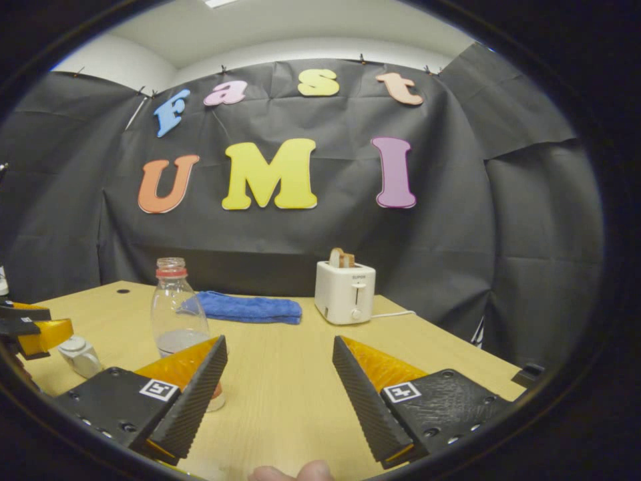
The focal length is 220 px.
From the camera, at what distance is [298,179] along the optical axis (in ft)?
2.381

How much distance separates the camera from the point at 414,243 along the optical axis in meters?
0.667

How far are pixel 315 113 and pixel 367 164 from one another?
1.194 feet

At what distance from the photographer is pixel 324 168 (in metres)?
0.723

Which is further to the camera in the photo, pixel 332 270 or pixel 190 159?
pixel 190 159

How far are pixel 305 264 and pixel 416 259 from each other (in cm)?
38.0

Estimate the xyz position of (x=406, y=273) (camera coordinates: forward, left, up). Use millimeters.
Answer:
(680, -298, -123)

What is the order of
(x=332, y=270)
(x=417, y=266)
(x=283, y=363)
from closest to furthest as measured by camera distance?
(x=283, y=363)
(x=332, y=270)
(x=417, y=266)

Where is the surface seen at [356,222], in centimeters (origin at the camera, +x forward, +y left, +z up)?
(69.3, -12.1, 6.8)

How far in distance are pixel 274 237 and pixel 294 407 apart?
593mm

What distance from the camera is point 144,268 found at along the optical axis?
71.0 centimetres

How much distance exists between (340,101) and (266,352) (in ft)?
3.461

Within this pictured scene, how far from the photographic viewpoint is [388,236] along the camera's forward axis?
683 millimetres

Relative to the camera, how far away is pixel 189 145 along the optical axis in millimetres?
775

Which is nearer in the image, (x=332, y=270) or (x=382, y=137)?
(x=332, y=270)

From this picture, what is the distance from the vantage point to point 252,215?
2.366ft

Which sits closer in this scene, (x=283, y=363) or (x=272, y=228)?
(x=283, y=363)

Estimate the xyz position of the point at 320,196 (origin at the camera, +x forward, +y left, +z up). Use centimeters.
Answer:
(71.7, -0.2, 17.1)

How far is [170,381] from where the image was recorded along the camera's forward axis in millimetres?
61

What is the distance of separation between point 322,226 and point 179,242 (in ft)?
1.851

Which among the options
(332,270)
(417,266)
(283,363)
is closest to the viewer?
(283,363)

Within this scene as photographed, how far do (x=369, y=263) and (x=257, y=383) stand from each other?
0.550m

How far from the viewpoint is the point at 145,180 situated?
2.482 feet
